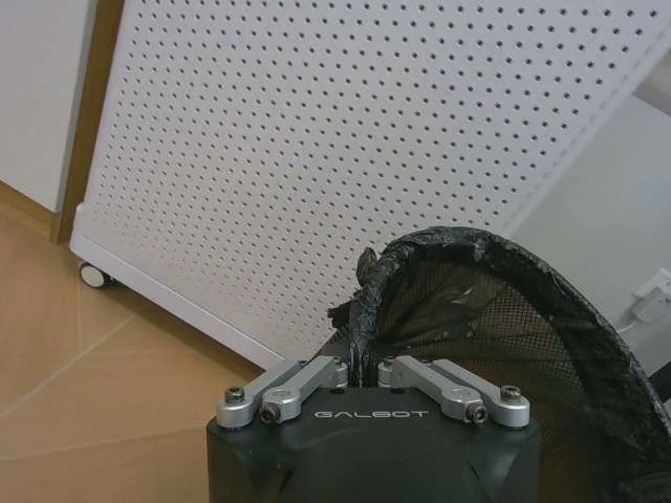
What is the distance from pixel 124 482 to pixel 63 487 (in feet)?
0.203

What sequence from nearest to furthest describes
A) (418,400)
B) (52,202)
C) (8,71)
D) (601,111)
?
(418,400)
(601,111)
(8,71)
(52,202)

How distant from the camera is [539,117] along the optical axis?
418 millimetres

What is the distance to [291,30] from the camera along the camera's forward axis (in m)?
0.442

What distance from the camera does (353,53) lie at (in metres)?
0.435

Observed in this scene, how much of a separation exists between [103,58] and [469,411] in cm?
64.3

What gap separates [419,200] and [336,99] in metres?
0.150

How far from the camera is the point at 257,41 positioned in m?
0.454

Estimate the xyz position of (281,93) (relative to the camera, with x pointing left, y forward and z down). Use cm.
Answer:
(6.5, 47.1, -18.7)

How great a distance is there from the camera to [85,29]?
0.526m

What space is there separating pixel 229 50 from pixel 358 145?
0.182 metres

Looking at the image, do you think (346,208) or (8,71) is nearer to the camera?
(346,208)

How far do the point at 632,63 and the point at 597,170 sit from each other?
584 millimetres

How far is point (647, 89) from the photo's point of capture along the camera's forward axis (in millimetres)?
808

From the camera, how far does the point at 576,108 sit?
407 millimetres

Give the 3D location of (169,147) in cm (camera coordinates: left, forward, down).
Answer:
(22.0, 53.6, -14.3)

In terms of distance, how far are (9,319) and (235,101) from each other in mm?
447

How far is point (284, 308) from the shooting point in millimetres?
596

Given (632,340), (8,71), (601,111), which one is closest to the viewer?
(601,111)

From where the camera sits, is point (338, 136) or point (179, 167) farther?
point (179, 167)

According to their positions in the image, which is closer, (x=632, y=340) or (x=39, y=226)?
(x=39, y=226)

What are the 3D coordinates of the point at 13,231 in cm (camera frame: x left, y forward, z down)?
(55.6, 69.8, -4.4)

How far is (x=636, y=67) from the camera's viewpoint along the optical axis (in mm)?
385
